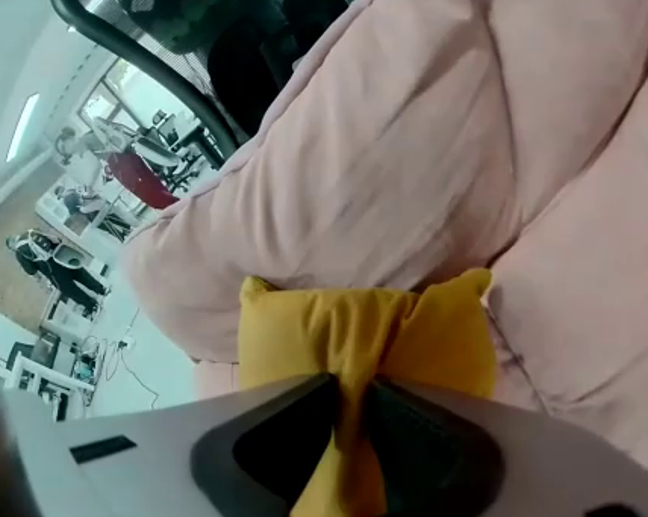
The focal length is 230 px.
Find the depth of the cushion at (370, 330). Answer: 9.9 centimetres
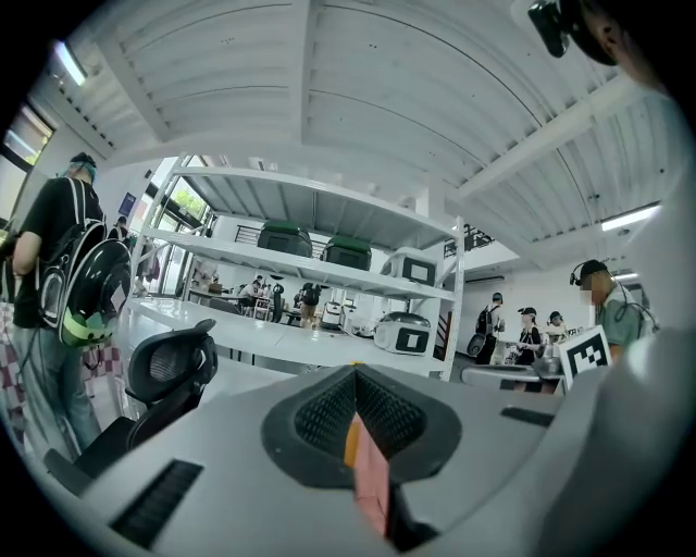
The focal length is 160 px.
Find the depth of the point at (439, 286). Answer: 108.9 centimetres
